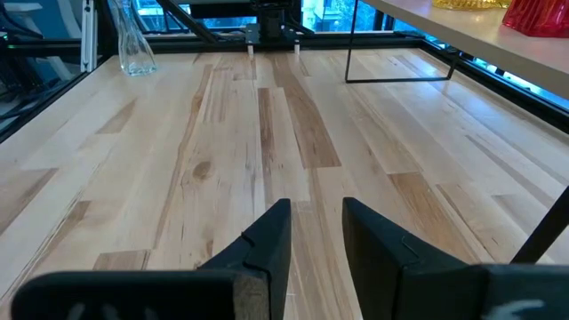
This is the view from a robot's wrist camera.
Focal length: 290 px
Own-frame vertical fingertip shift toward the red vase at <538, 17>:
Up.
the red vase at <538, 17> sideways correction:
Right 0.172 m.
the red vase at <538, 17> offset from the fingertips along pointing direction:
0.139 m.
